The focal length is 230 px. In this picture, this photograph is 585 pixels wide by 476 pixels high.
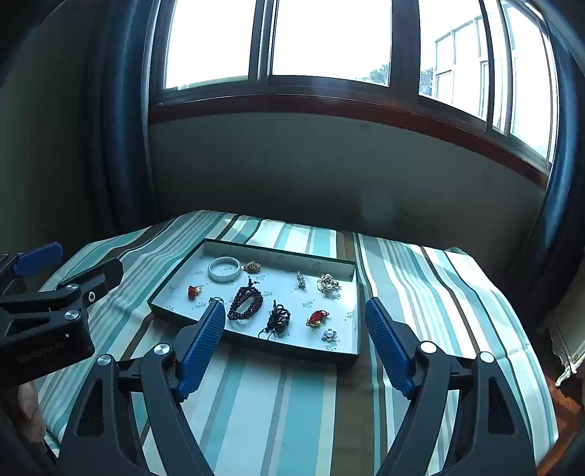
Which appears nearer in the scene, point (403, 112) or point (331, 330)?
point (331, 330)

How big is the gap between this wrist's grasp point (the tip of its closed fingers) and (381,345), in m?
0.055

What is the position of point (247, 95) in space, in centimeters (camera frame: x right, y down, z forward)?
(-17.8, -55.1, 67.6)

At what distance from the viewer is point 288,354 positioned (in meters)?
0.283

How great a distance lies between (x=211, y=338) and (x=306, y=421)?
20.8 cm

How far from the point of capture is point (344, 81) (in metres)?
0.711

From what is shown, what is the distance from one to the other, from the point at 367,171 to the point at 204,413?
83.7cm

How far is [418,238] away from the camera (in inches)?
34.47

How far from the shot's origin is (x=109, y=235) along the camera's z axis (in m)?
0.719

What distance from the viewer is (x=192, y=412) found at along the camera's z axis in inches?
7.78

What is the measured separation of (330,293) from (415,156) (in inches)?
25.32

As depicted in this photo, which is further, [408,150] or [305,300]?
[408,150]

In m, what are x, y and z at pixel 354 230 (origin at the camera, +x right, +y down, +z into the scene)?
(0.244, -0.060, 0.907)

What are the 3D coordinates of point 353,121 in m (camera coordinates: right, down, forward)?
(0.203, -0.437, 0.684)

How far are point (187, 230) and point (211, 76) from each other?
72.6cm

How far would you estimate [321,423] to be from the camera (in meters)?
0.205

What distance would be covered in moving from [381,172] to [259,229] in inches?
19.76

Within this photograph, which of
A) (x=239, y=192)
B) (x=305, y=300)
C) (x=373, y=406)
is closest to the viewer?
(x=373, y=406)

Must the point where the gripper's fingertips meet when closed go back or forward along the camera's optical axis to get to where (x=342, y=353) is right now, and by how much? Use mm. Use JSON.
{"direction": "forward", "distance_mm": 130}

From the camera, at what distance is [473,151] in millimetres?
634

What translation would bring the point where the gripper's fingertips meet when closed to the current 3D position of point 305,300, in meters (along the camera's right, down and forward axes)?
(0.016, 0.060, 0.258)

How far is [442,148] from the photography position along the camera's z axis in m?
0.664

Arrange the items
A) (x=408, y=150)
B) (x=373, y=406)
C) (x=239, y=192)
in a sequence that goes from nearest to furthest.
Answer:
(x=373, y=406), (x=408, y=150), (x=239, y=192)

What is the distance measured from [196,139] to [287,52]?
538 mm

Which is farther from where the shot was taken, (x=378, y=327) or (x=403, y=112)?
(x=403, y=112)

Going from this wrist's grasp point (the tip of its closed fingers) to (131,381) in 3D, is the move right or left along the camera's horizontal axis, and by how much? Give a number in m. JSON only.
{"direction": "left", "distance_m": 0.064}

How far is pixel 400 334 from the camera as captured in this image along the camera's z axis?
8.4 centimetres
